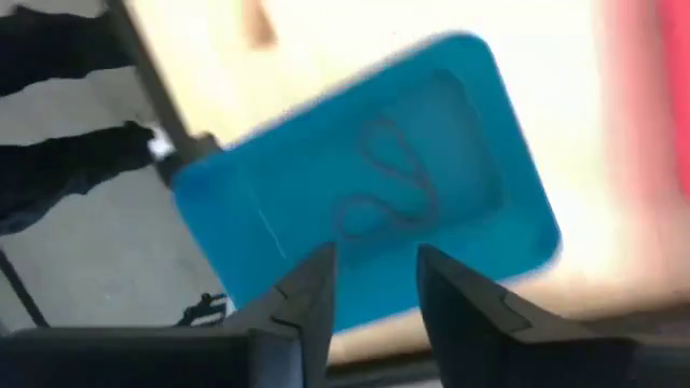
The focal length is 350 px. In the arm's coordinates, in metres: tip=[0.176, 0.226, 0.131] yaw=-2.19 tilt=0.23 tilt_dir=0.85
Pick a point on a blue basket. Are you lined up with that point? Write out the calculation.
Blue basket: pixel (394, 168)
Going straight down, the gripper lands at: (407, 158)
Offset right in the picture ≈ -0.008 m
Offset up in the picture ≈ -0.007 m
Picture right, in the arm's axes = (cos(yaw), sin(yaw)) = (cos(-2.19), sin(-2.19)) = (-0.580, -0.814)
Picture up, in the arm's axes = (-sin(yaw), cos(yaw)) = (0.814, -0.580)
Move = offset right × picture right + offset up × picture up = -0.008 × (-0.580, -0.814) + (-0.007) × (0.814, -0.580) = (-0.001, 0.011) m
Target = tip + move = (0.176, 0.226) + (-0.001, 0.011) = (0.175, 0.237) m
Distance to move = √((-0.001)² + 0.011²) = 0.011 m
Lined up (within 0.02 m)? 0.011 < 0.02, so yes
